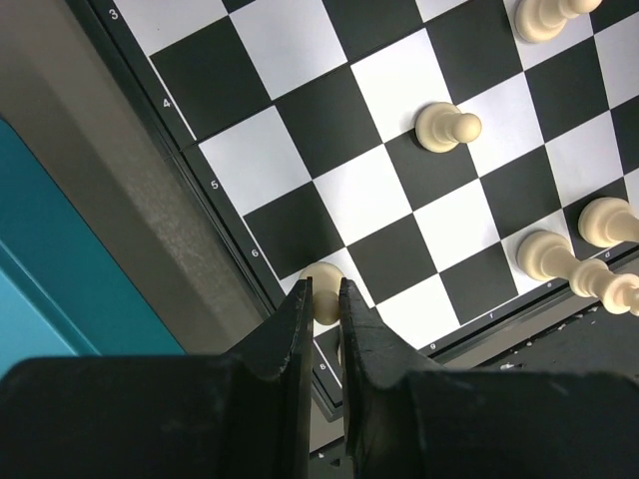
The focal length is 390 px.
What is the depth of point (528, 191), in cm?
18.9
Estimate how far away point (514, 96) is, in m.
0.175
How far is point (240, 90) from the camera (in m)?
0.158
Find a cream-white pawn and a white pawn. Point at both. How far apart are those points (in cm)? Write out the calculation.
Cream-white pawn: pixel (442, 127), depth ~ 15.7 cm
White pawn: pixel (609, 224), depth ~ 18.6 cm
Offset across the image ~ 9.7 cm
Depth offset = 18.6 - 15.7 = 2.9 cm
Total distance = sqrt(offset across the image**2 + depth offset**2) = sqrt(9.7**2 + 2.9**2) = 10.1 cm
